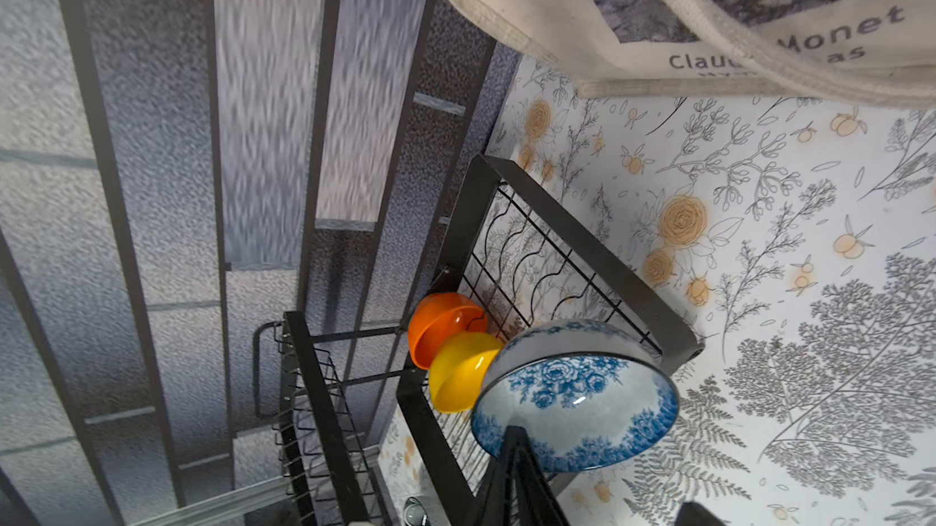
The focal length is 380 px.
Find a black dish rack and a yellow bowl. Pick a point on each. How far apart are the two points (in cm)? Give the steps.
Black dish rack: at (523, 259), depth ~ 42.5 cm
Yellow bowl: at (470, 348), depth ~ 42.4 cm
Difference in the image plane ~ 11.0 cm
Depth difference = 42.5 - 42.4 = 0.1 cm
Total distance = sqrt(difference in the image plane**2 + depth difference**2) = sqrt(11.0**2 + 0.1**2) = 11.0 cm
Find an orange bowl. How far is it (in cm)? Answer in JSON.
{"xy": [444, 316], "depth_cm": 47.4}
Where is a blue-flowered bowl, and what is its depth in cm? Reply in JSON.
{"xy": [590, 398], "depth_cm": 26.7}
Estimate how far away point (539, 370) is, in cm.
26.3
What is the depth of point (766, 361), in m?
0.28
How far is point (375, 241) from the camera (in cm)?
56.0
